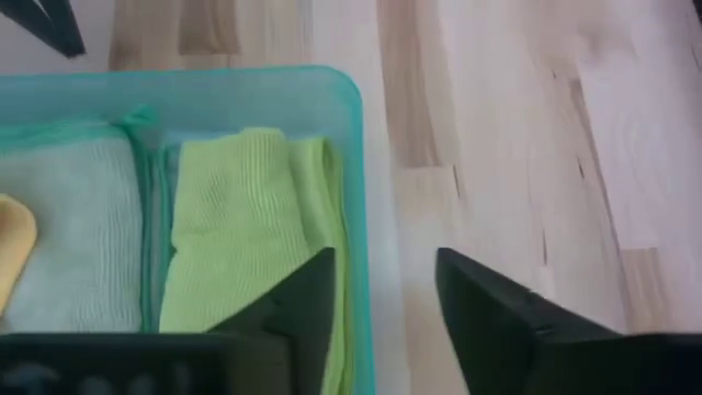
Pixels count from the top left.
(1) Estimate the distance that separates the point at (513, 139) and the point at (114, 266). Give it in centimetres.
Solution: 24.1
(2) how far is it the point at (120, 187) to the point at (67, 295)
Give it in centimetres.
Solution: 6.2
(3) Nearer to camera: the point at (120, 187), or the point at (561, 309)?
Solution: point at (561, 309)
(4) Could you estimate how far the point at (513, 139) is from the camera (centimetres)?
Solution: 22.0
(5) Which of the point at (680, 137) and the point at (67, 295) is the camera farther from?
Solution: point at (680, 137)
